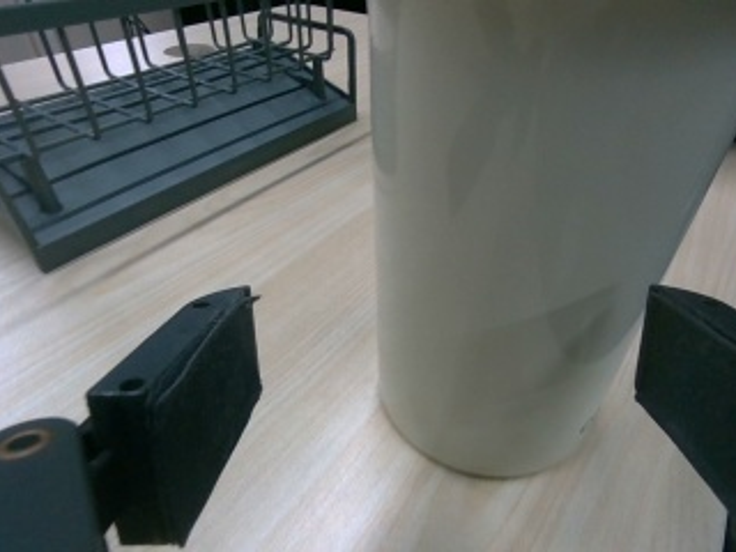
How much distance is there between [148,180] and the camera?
0.270 meters

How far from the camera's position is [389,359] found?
151 millimetres

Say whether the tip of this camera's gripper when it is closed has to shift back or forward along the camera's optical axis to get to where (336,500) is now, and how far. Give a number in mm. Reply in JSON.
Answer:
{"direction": "forward", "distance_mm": 40}

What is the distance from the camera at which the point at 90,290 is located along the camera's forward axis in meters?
0.227

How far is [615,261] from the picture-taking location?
100 millimetres

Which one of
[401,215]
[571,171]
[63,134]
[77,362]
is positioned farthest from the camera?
[63,134]

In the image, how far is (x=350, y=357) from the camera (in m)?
0.196

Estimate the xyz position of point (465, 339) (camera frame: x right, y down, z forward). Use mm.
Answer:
(24, 15, 120)

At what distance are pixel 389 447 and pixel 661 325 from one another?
10.6cm

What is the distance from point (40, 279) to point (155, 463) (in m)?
0.207

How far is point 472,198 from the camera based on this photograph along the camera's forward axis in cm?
9.7

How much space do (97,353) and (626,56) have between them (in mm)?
201

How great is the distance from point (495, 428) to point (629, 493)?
2.15 inches

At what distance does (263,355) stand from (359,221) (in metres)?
0.100

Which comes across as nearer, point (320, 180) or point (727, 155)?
point (320, 180)

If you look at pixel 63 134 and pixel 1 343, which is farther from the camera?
pixel 63 134

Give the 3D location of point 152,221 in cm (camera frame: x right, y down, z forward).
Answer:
(-11.1, -2.8, 26.9)

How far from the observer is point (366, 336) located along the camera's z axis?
20.4 centimetres

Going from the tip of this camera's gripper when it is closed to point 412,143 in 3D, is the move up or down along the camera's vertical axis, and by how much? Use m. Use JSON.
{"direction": "up", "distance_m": 0.034}

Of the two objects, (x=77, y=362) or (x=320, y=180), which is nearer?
(x=77, y=362)

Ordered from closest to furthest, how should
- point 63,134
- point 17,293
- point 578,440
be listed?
point 578,440 < point 17,293 < point 63,134

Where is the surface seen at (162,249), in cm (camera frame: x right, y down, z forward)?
(-9.9, -1.3, 25.0)

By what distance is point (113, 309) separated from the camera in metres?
0.219

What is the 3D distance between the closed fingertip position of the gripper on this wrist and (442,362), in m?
0.023

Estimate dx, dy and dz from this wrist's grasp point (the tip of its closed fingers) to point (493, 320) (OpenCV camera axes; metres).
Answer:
(0.010, 0.003, 0.001)

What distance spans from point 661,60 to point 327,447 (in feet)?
0.467

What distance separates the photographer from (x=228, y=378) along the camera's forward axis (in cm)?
8.4
